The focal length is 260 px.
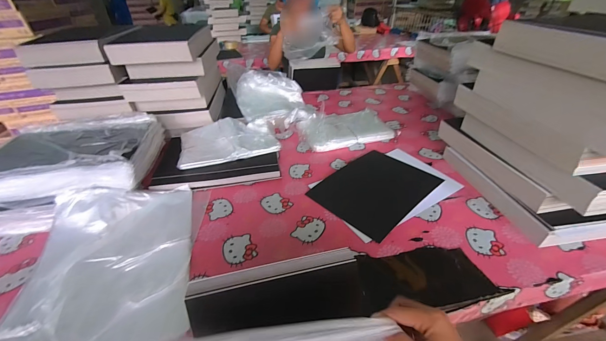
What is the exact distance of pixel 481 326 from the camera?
126.6 cm

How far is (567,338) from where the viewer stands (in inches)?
42.34

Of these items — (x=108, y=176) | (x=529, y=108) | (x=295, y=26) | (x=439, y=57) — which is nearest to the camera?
(x=529, y=108)

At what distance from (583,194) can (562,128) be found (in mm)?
142

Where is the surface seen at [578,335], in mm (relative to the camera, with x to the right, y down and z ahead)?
(1111, 665, 1069)

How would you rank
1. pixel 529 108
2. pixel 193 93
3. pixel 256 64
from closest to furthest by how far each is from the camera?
pixel 529 108, pixel 193 93, pixel 256 64

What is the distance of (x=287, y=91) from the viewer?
4.272 ft

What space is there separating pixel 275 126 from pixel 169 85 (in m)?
0.41

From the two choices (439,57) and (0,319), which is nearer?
(0,319)

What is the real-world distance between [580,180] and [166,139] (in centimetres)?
115.1

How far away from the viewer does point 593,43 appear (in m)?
0.48

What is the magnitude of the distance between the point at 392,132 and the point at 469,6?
1.49 metres

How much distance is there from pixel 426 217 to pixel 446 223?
0.05m

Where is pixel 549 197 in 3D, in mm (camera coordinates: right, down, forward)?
(538, 59, 577)

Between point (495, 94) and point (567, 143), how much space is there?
21.3 cm

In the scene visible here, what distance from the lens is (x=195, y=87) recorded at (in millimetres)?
945

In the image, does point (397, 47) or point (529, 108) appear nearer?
point (529, 108)

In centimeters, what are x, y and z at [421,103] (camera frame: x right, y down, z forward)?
(59.3, -33.4, 132.0)

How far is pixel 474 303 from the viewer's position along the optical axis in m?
0.51

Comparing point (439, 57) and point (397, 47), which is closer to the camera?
point (439, 57)

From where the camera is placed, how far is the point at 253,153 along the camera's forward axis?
87.4 cm

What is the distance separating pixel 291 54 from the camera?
1365 millimetres

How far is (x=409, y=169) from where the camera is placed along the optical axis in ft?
2.81
